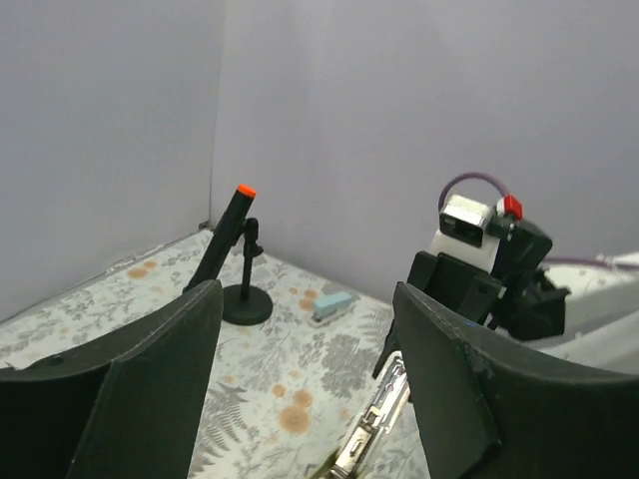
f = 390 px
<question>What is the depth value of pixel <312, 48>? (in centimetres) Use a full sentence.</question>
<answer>In this image, the depth of pixel <312, 48> is roughly 79.2 cm.</answer>
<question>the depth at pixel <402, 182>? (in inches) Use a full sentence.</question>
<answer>From the lens, pixel <402, 182> is about 31.7 in away.</answer>
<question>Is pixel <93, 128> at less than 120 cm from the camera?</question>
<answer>Yes</answer>
